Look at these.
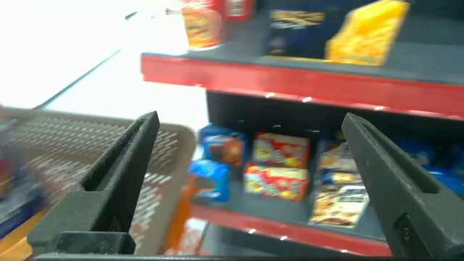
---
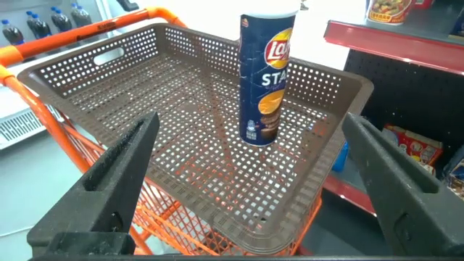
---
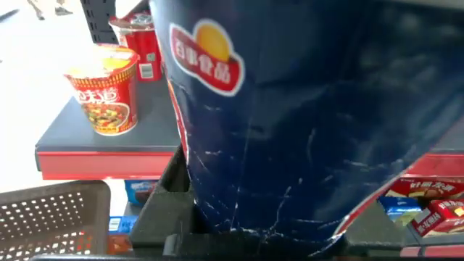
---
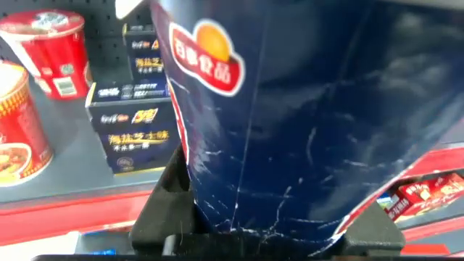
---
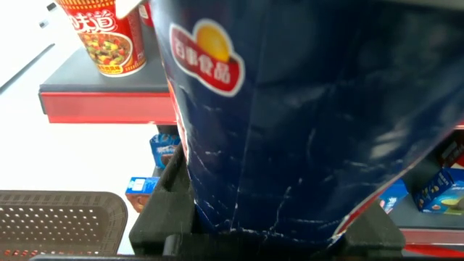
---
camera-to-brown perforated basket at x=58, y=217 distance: 25.2 cm
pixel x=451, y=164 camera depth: 67.4 cm
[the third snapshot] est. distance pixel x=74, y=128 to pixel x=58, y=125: 2.4 cm
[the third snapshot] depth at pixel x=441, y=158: 35.5 cm
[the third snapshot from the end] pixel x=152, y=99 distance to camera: 41.2 cm
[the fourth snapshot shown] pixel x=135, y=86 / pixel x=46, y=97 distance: 21.9 cm
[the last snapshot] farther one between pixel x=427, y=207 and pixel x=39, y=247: Pixel x=427, y=207
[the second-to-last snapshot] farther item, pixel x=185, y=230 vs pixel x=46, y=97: Pixel x=46, y=97
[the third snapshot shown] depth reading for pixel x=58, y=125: 34.3 cm
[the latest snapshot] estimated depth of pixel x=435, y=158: 70.9 cm
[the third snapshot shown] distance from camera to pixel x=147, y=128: 35.9 cm
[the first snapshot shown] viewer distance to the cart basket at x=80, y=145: 34.9 cm
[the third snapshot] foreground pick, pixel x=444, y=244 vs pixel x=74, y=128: Pixel x=74, y=128
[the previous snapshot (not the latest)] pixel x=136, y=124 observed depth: 23.0 cm
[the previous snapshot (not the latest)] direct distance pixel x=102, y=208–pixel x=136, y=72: 18.6 cm
